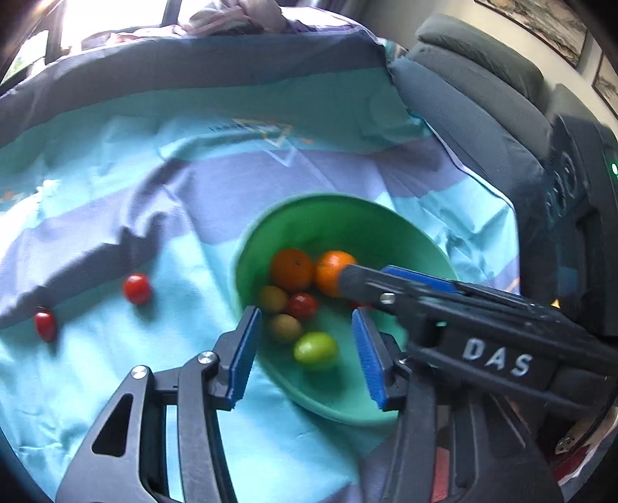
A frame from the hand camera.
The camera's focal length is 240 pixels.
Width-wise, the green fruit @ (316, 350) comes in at 1.4 in.
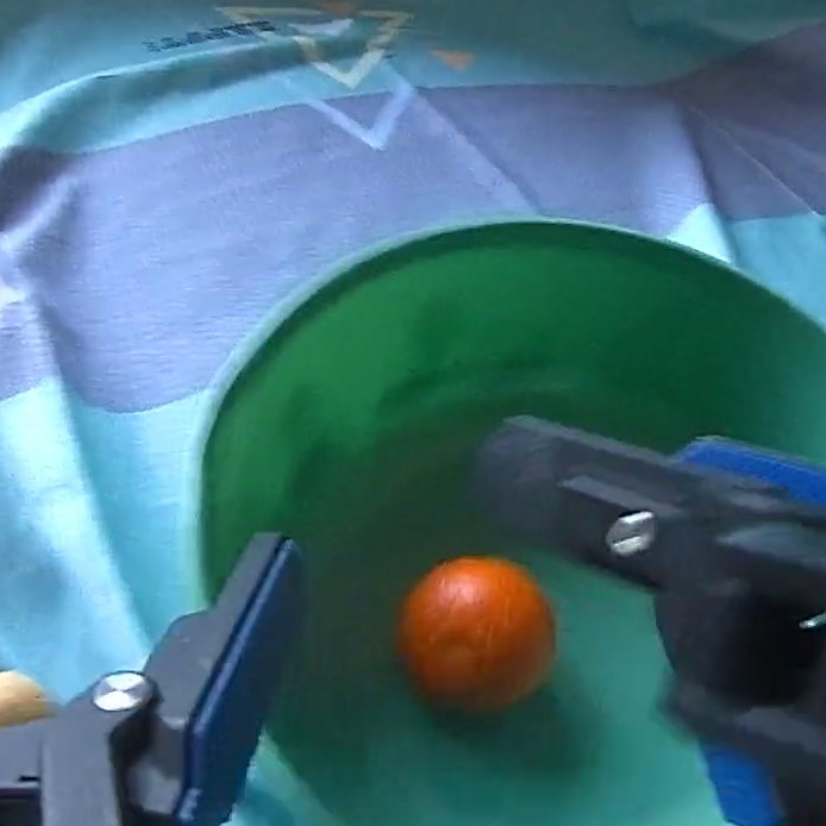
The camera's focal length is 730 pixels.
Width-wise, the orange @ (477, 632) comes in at 1.6 in.
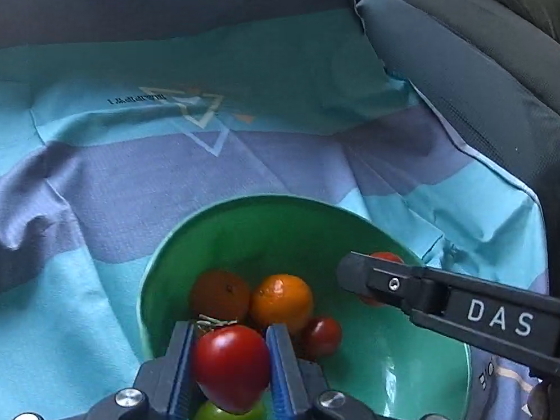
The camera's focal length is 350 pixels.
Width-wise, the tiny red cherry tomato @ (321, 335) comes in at 1.2 in.
